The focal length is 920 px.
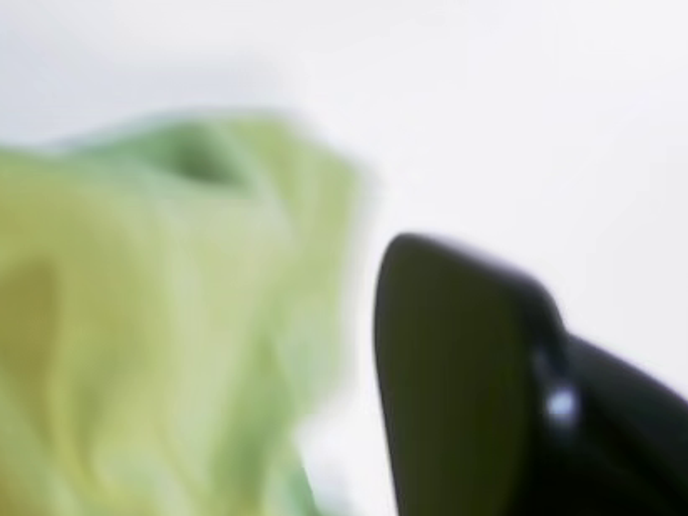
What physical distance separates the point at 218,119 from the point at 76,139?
42mm

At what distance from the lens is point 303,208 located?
0.931 feet

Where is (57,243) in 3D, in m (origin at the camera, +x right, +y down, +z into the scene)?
(-0.077, -0.005, 0.243)

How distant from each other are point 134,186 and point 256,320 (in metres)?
0.054

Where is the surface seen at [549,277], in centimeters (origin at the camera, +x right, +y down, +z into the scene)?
(6.2, 0.7, 31.5)

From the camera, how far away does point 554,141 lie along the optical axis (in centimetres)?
31.8

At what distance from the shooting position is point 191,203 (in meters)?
0.263

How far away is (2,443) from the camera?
0.227 metres

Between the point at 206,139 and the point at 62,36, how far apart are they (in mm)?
50

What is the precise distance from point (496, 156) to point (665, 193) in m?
0.061

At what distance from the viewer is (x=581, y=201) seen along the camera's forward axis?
12.63 inches

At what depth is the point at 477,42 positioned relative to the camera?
308 millimetres

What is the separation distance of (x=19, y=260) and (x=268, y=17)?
10.3cm

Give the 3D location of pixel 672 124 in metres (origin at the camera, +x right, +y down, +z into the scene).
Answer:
(0.100, -0.040, 0.335)

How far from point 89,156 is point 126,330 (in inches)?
1.97

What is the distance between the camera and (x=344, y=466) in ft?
0.907

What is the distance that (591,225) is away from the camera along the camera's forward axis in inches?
12.66

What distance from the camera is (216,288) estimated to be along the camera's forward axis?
0.265 meters
